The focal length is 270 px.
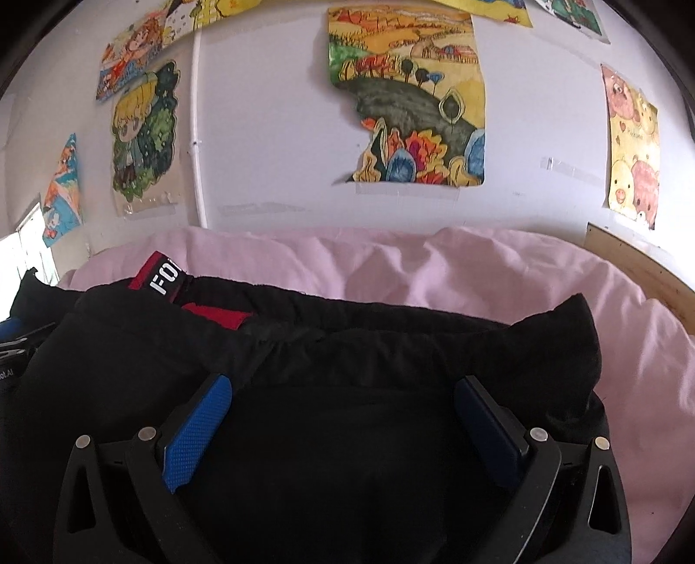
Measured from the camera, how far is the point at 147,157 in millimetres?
392

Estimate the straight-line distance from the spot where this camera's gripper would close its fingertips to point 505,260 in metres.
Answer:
0.22

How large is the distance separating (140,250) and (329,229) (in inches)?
11.03

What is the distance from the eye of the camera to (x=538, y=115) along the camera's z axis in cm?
28.3

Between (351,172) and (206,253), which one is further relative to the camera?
(351,172)

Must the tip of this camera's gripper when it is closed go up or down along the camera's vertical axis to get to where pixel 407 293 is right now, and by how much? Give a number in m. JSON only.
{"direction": "up", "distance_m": 0.042}

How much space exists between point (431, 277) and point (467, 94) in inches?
12.81

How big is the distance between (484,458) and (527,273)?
0.22m

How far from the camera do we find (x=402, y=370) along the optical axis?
0.13 m

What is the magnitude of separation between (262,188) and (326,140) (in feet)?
0.46

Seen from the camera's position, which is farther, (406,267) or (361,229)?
(361,229)

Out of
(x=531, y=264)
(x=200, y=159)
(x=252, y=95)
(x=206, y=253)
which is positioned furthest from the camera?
(x=200, y=159)

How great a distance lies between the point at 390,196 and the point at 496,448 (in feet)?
1.32

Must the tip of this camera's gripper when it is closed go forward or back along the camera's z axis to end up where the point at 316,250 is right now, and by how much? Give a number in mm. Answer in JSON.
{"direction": "forward", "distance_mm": 174}

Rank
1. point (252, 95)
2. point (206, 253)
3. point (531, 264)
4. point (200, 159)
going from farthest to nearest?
point (200, 159)
point (252, 95)
point (206, 253)
point (531, 264)

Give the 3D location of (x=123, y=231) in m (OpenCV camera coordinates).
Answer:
(-0.562, -0.175, 0.485)

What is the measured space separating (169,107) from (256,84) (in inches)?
7.95

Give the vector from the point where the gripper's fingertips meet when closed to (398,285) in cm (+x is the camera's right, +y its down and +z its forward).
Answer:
(5.2, -5.0, 12.7)

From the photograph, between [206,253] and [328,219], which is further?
[328,219]

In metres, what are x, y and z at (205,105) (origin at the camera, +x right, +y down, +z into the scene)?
(-0.256, -0.357, 0.342)

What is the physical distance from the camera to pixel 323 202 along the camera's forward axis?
0.42 metres

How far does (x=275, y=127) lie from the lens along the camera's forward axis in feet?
1.20

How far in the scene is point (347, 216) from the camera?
43.1 centimetres

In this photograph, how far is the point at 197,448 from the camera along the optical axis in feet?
0.24

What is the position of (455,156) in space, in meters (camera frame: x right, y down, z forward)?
(0.177, -0.230, 0.357)

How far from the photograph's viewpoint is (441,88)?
0.982ft

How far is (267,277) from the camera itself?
25.5 cm
